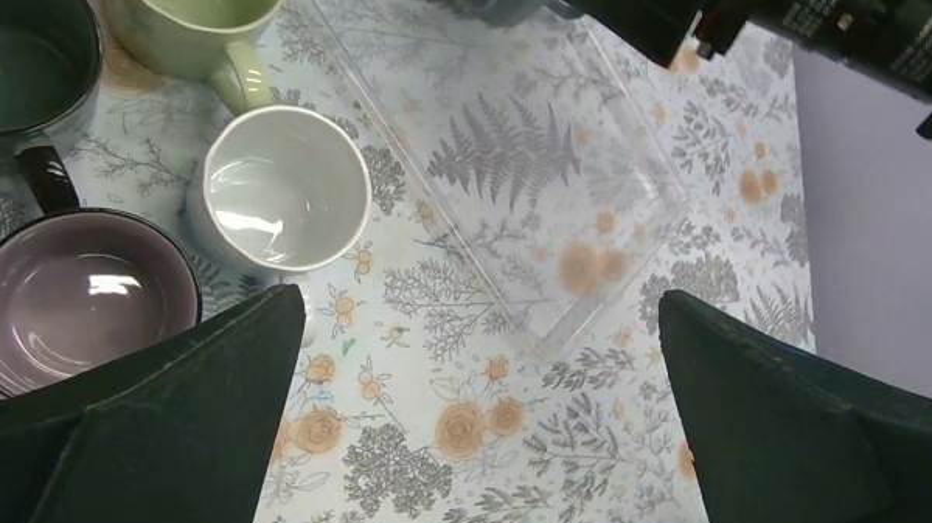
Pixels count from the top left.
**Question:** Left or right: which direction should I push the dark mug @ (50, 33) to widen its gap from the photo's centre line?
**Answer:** left

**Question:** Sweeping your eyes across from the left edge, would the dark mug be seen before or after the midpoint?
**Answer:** before

